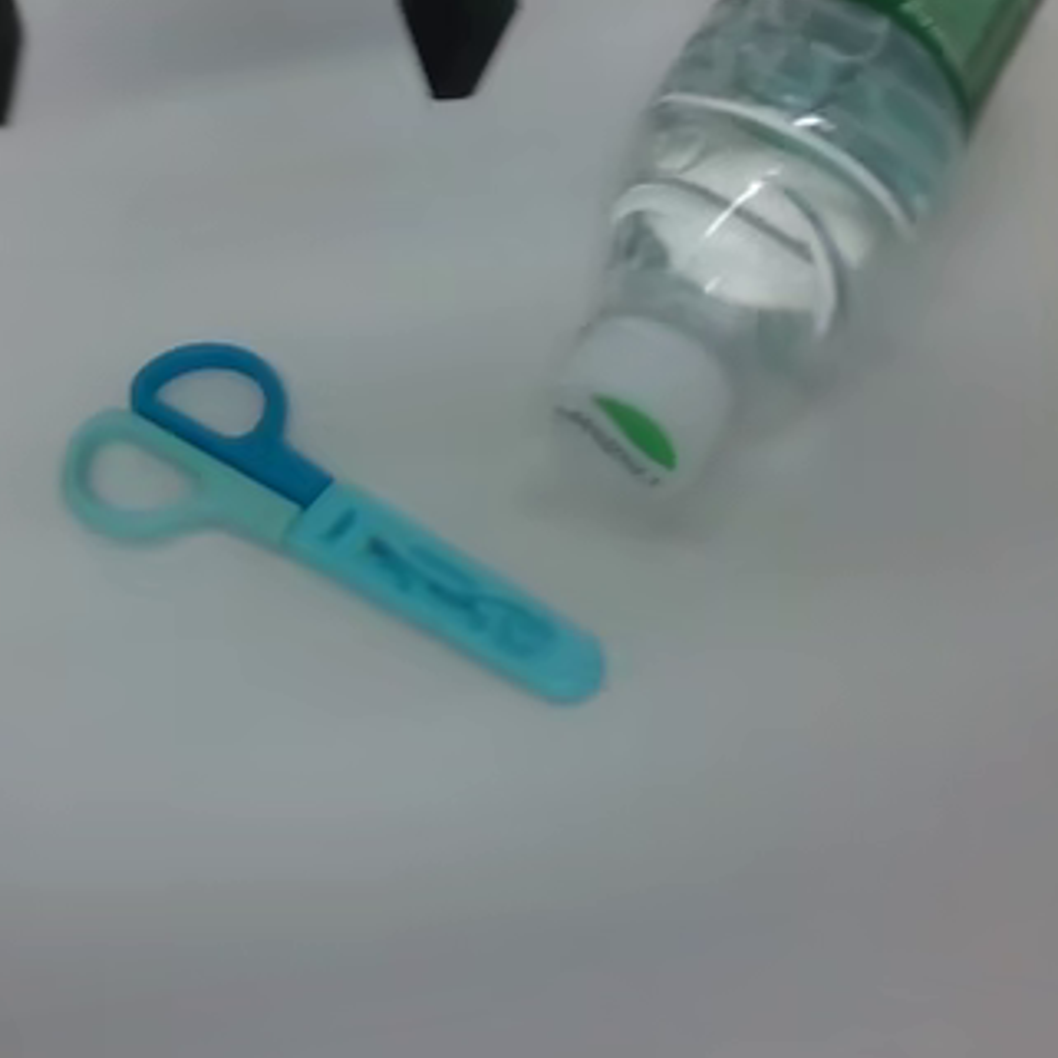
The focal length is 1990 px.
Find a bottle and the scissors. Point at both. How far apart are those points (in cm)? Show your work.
Bottle: pixel (805, 130), depth: about 38.1 cm
Scissors: pixel (262, 492), depth: about 39.9 cm
Gap across the image: about 12.6 cm
Depth gap = 39.9 - 38.1 = 1.8 cm
Straight-line distance = sqrt(gap across the image^2 + depth gap^2) = sqrt(12.6^2 + 1.8^2) = 12.7 cm
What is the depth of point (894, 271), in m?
0.422
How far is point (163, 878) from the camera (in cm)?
35.8
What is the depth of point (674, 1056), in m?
0.328
